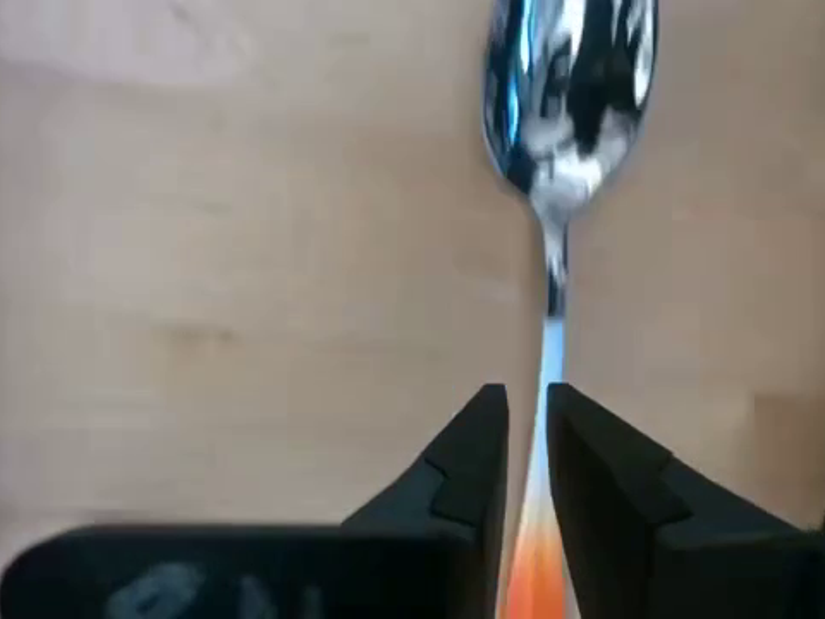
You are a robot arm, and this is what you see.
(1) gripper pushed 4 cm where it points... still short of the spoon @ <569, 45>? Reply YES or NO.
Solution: NO
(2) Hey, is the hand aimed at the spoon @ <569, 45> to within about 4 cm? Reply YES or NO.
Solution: NO
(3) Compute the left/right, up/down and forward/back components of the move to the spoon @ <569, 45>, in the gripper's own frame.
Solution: right 0.6 cm, up 6.6 cm, forward 2.1 cm
